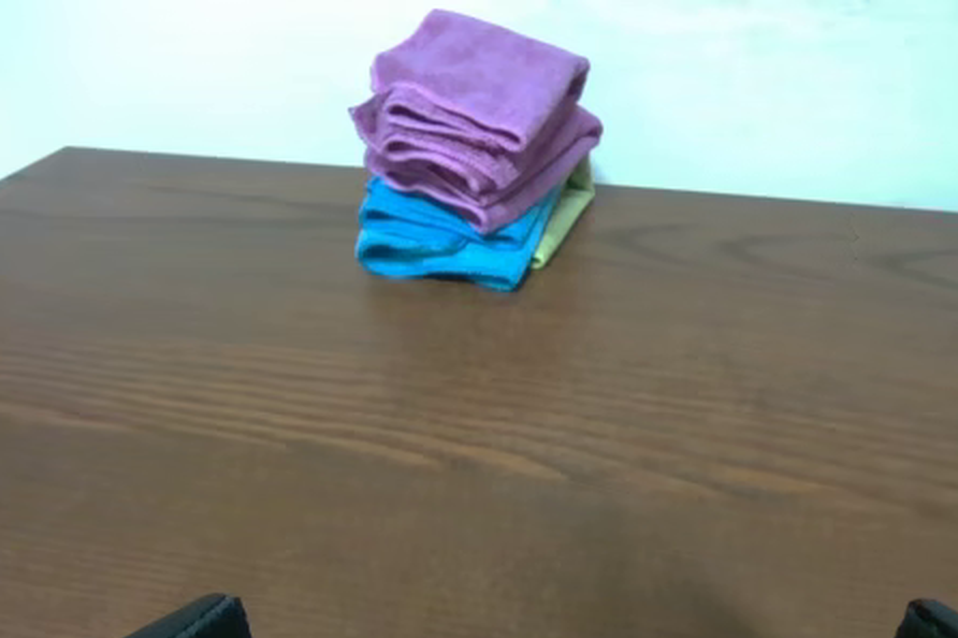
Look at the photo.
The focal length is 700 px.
To aim directly at the purple cloth at pixel 477,127, the end effector must shift, in its own camera frame, up.
Relative to the gripper, the blue cloth at pixel 419,243 is on the left.
I need to move sideways to line up with the purple cloth at pixel 477,127, and the move is five centimetres left.
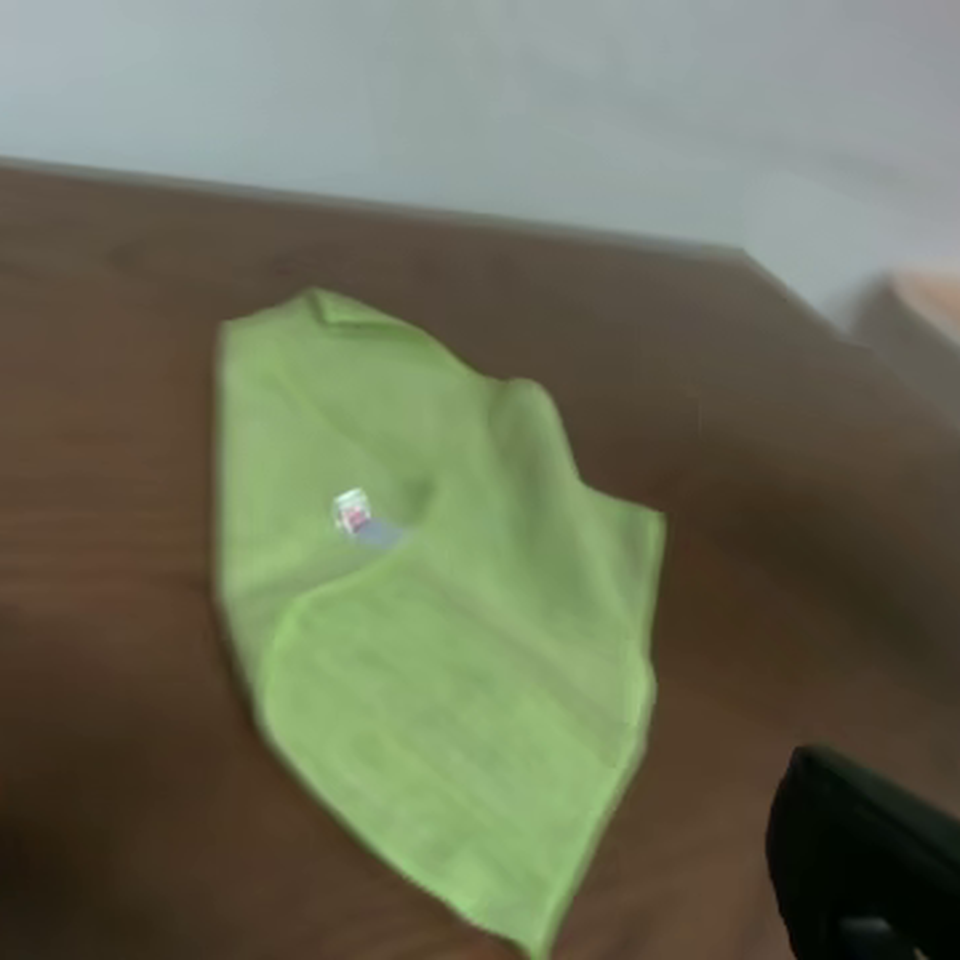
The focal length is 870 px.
Relative to the gripper, the green cloth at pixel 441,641 is on the right.
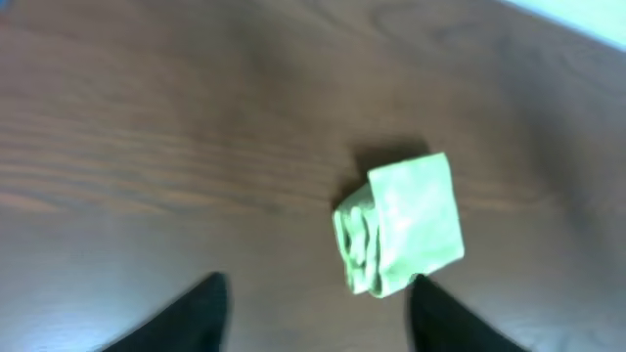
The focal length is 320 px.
Relative to the gripper, the green cloth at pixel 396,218 is on the right.
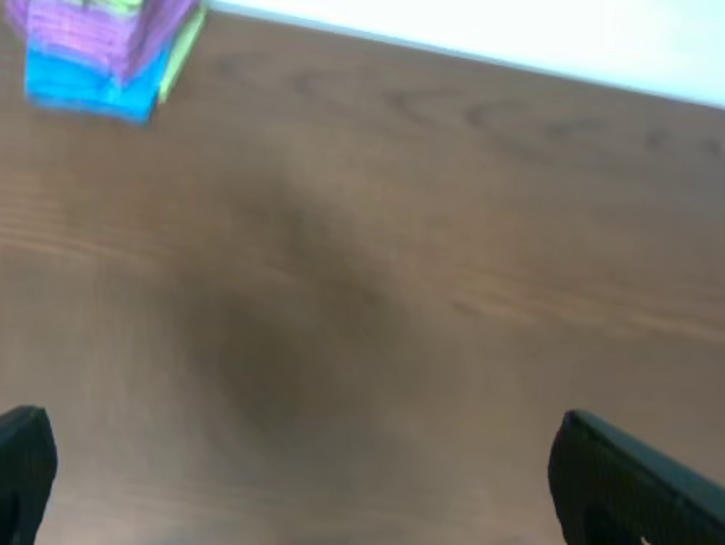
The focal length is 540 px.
Relative to the gripper, the purple cloth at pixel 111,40 is on the left.
